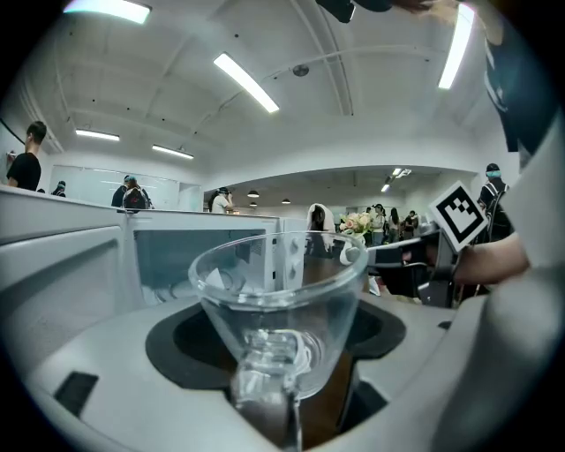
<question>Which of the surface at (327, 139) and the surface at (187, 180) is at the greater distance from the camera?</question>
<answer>The surface at (187, 180)</answer>
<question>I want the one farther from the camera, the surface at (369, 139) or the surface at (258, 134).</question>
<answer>The surface at (258, 134)</answer>
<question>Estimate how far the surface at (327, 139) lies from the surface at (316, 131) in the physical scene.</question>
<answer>About 0.38 m</answer>
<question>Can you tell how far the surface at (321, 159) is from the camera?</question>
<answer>About 2.75 m</answer>
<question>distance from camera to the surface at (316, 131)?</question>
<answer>About 2.74 m</answer>
